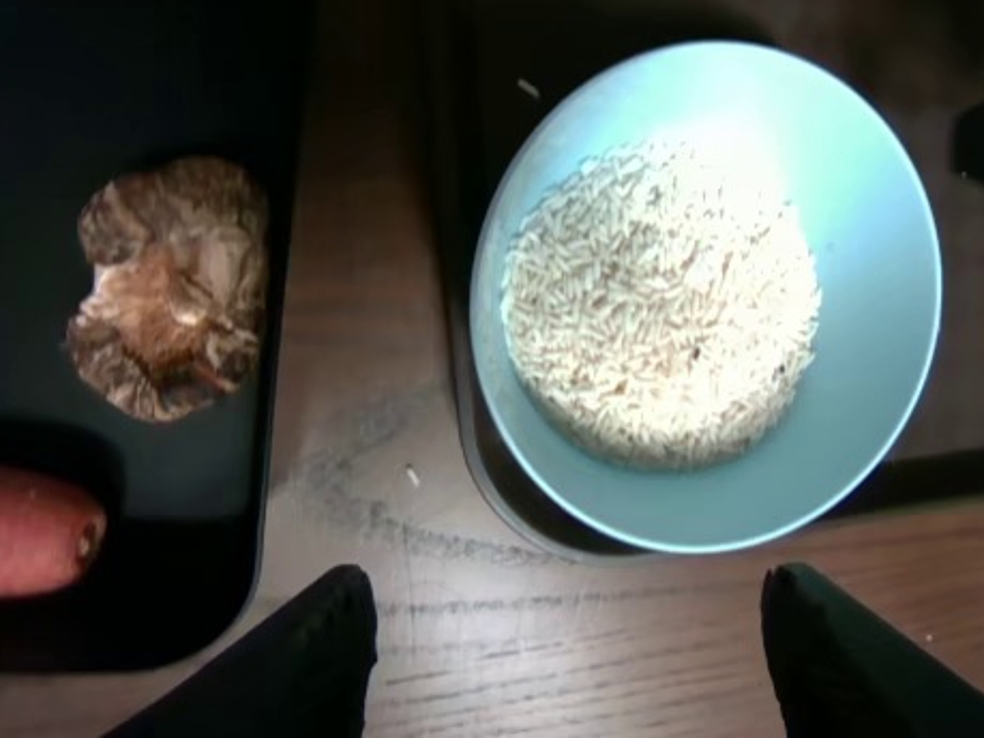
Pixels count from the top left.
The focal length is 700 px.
For the jaws to reach the black tray @ (73,74), they need to travel 120 millimeters to the left, 59 millimeters up and 108 millimeters forward.
